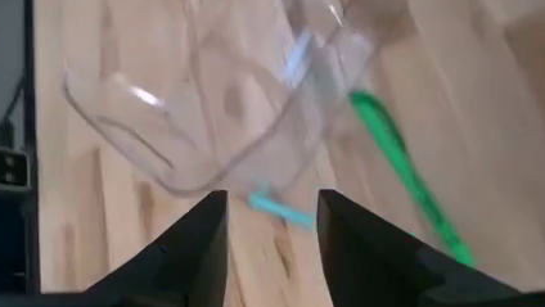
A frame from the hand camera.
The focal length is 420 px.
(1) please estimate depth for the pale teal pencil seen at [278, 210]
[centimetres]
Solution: Close to 31.4 cm.
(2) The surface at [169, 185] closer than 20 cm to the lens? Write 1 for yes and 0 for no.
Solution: 0
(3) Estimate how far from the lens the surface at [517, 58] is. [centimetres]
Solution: Approximately 27.4 cm.
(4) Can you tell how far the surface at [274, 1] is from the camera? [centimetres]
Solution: I'd say 35.7 cm.
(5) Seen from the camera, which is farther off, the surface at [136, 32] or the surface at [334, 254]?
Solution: The surface at [136, 32] is the more distant one.
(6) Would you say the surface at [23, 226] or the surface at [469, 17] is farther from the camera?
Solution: Looks like the surface at [23, 226].
